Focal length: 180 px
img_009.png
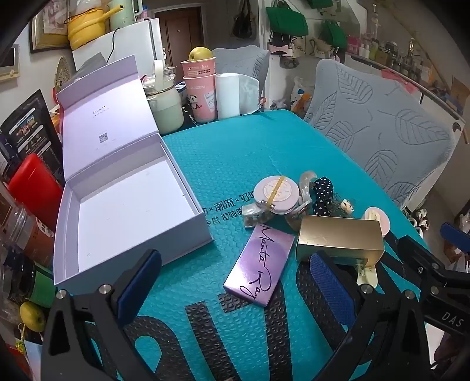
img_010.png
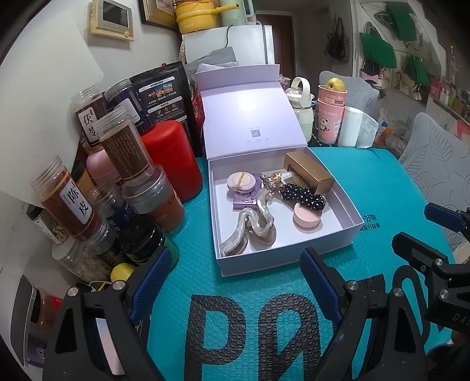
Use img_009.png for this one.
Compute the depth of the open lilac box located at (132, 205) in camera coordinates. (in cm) 26.2 cm
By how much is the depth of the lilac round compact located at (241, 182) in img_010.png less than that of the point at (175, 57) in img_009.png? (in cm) 230.6 cm
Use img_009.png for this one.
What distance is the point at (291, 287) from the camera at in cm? 17.7 cm
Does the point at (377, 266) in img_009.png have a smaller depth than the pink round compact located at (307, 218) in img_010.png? yes
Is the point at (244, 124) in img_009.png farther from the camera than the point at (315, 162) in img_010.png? yes
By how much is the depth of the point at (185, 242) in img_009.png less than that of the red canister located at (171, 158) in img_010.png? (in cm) 10.5 cm
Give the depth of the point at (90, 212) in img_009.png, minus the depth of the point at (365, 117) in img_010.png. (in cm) -12.5 cm
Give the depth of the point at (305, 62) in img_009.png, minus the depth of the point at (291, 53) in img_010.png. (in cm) -110.1 cm
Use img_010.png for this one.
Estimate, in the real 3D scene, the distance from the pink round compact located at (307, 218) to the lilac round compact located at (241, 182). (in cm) 14.1 cm
